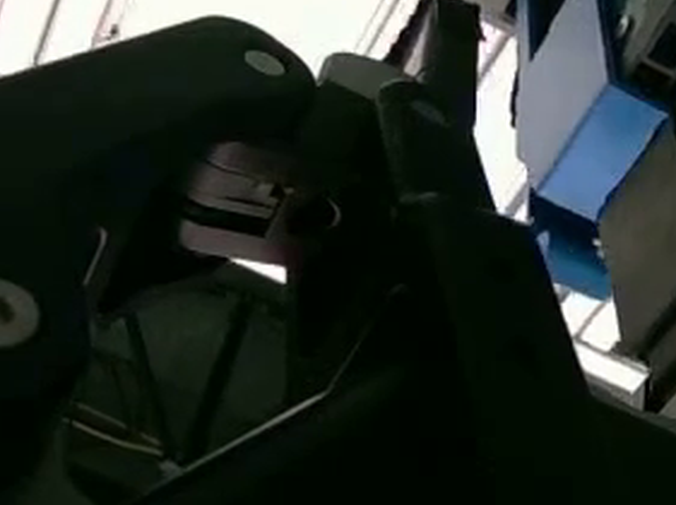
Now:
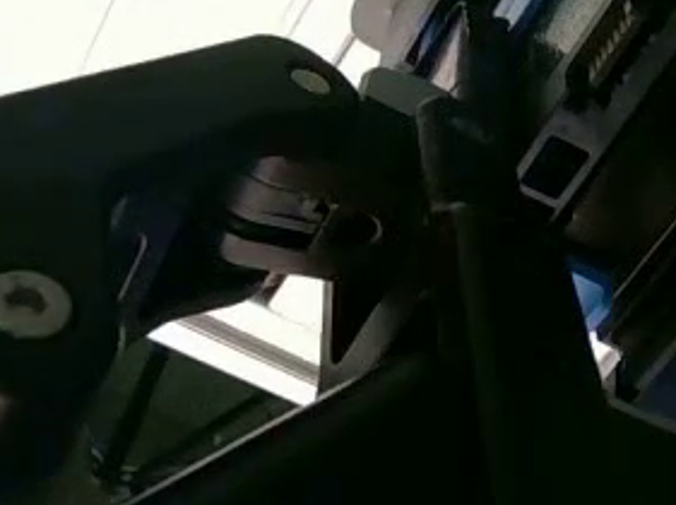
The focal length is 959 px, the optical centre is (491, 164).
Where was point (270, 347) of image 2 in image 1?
hidden
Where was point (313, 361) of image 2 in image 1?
hidden
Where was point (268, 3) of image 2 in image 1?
out of view
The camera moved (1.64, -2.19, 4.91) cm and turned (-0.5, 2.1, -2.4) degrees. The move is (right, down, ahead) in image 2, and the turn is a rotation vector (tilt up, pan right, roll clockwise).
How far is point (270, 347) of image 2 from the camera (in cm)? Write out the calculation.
In image 1: hidden, so can't triangulate
Depth ≈ 34.8 cm
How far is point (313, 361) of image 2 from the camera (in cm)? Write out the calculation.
In image 1: hidden, so can't triangulate
Depth ≈ 34.7 cm
